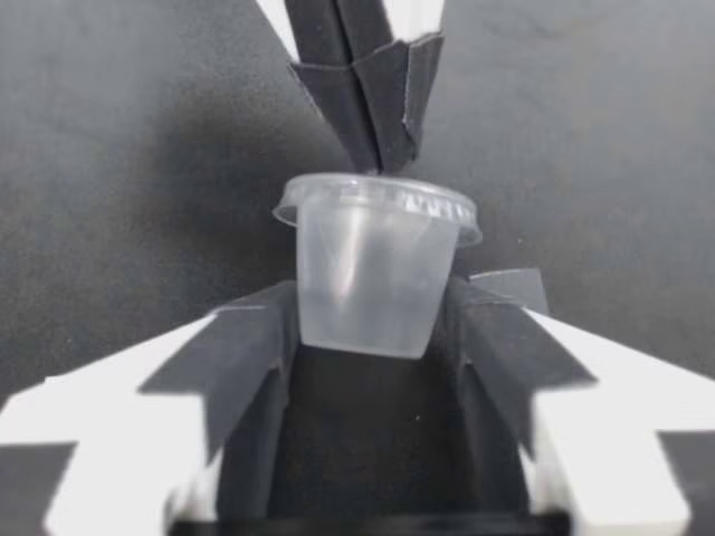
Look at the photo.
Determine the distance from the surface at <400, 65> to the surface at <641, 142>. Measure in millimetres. ~98 millimeters
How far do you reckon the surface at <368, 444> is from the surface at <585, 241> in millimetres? ~74 millimeters
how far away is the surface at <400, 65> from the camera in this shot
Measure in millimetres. ~120 millimeters
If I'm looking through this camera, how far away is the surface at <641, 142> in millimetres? ~191 millimeters
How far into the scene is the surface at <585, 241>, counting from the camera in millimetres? ~177 millimeters
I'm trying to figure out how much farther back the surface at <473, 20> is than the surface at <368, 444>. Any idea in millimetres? ~52 millimeters
